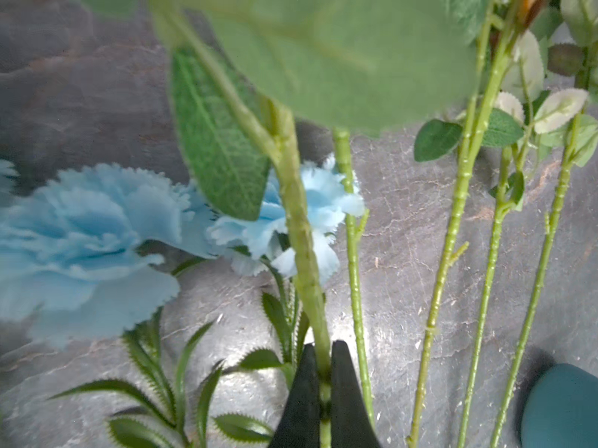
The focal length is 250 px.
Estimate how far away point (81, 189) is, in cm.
6.7
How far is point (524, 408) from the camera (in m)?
0.247
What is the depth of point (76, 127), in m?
0.104
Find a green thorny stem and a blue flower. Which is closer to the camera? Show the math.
Green thorny stem: at (355, 297), depth ≈ 14.8 cm
Blue flower: at (52, 263), depth ≈ 6.1 cm
Compare the depths: 6.1 < 14.8
Closer to the camera: blue flower
